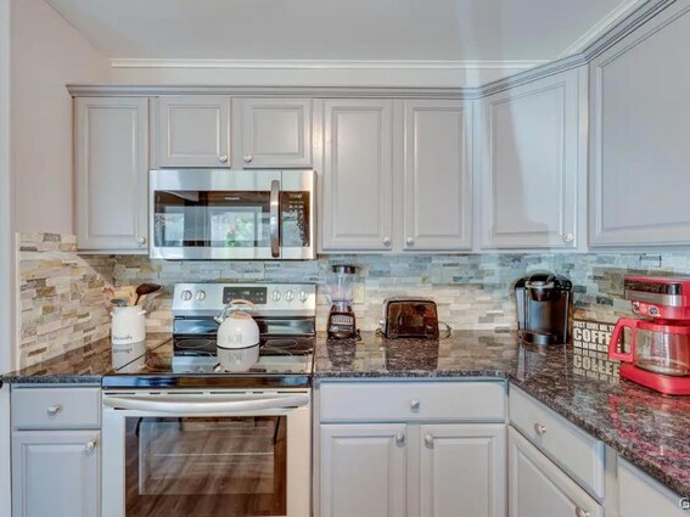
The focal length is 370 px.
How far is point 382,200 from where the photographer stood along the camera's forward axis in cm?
181

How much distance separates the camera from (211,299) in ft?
6.52

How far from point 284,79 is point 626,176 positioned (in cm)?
170

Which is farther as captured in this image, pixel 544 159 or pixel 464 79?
pixel 464 79

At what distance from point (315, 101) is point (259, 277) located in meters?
0.97

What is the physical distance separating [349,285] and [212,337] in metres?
0.80

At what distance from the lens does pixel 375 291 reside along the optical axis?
2.11 meters

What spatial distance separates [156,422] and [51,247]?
90 cm

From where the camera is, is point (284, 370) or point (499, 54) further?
point (499, 54)

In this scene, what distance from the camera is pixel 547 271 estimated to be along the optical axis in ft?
6.91

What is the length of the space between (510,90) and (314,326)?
1.50m

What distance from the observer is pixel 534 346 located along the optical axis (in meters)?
1.85

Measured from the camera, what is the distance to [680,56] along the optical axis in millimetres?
1134

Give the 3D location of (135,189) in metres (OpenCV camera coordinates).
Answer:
(-1.01, -0.33, 1.73)

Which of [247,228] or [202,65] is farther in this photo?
[202,65]

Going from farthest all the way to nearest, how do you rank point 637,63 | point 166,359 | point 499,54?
point 499,54, point 166,359, point 637,63

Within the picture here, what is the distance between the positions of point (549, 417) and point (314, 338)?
1125 millimetres

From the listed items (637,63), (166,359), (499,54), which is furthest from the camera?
(499,54)

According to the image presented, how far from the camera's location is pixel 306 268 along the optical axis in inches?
81.8

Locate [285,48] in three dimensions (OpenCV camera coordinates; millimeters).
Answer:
(-317, -1109, 1931)

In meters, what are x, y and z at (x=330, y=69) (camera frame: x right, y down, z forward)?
(-0.09, -1.07, 2.09)

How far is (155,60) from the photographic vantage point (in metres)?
2.03

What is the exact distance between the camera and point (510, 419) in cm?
146
